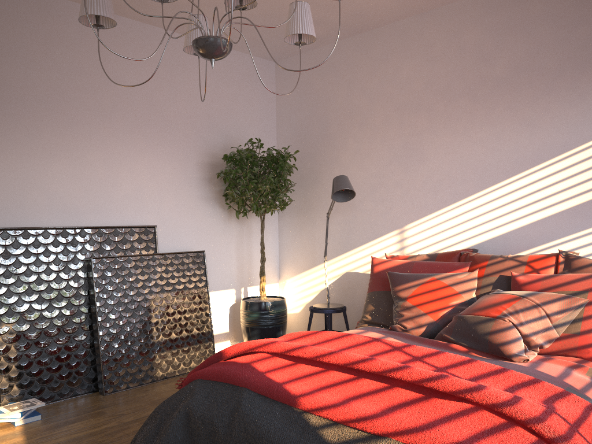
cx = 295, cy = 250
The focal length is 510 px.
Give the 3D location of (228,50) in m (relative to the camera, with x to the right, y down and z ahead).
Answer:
(-0.28, -0.83, 2.13)

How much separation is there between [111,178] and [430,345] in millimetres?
2731

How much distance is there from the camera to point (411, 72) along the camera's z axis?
13.8 feet

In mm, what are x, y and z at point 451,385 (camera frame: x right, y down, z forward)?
(583, 508, 1916)

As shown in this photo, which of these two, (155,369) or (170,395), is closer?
(170,395)

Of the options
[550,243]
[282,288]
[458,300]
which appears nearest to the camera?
[458,300]

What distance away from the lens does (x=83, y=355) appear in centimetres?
379

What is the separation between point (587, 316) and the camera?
272 cm

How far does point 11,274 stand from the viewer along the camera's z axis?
11.3 ft

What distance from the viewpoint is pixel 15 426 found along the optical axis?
3.19m

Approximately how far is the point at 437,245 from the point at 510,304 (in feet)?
4.50

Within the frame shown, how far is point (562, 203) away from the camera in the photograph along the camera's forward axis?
11.4ft

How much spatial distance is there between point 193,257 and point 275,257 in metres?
1.15

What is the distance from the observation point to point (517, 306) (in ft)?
9.11

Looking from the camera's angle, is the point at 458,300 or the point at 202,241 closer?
the point at 458,300

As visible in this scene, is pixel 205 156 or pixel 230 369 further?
pixel 205 156

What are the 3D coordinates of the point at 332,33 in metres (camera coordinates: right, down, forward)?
(0.33, -1.92, 4.54)

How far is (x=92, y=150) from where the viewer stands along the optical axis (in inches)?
155

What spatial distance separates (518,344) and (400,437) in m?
1.14

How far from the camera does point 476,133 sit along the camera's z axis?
3.86 metres

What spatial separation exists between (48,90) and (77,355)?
194 cm

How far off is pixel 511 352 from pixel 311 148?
3.01 metres

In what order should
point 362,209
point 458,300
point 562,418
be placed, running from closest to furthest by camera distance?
point 562,418
point 458,300
point 362,209
